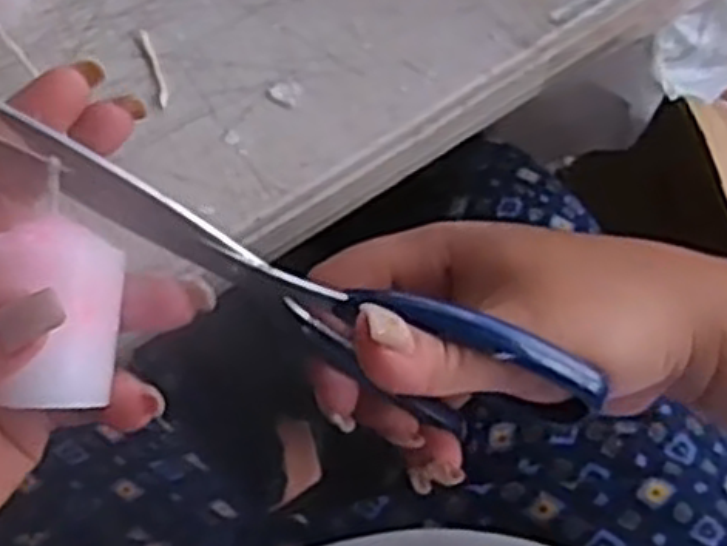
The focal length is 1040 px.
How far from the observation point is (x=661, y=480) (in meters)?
0.443

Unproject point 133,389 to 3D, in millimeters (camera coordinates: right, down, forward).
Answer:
(-57, 29, 255)

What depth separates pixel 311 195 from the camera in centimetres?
35.0

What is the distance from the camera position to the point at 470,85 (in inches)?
14.45

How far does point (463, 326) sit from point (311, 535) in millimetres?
185

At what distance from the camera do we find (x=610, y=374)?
0.959ft

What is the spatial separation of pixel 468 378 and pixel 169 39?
0.525 ft

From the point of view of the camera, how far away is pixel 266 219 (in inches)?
13.47

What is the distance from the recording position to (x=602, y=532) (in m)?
0.432

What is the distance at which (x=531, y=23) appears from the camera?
0.376m

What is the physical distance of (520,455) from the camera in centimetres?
45.7

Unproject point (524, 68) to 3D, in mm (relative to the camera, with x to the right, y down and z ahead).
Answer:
(57, -74, 378)

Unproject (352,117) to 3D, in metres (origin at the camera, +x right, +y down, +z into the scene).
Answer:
(-0.004, -0.053, 0.353)

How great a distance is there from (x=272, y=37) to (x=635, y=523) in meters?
0.240

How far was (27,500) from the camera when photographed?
1.448 ft
